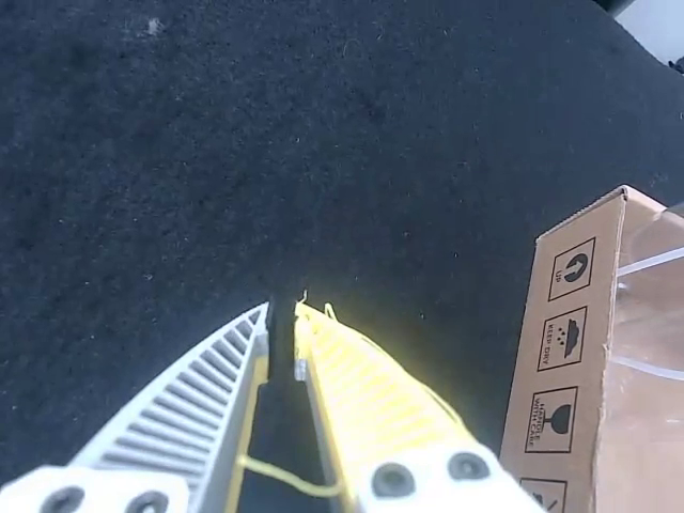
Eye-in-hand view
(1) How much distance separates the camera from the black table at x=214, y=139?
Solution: roughly 20.9 centimeters
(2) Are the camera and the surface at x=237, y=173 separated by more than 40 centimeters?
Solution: no
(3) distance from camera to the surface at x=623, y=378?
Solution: roughly 22.6 centimeters
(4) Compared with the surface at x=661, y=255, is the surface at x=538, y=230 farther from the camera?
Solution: yes
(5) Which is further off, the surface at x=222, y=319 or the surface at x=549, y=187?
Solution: the surface at x=549, y=187
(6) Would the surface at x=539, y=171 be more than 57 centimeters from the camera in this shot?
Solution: no
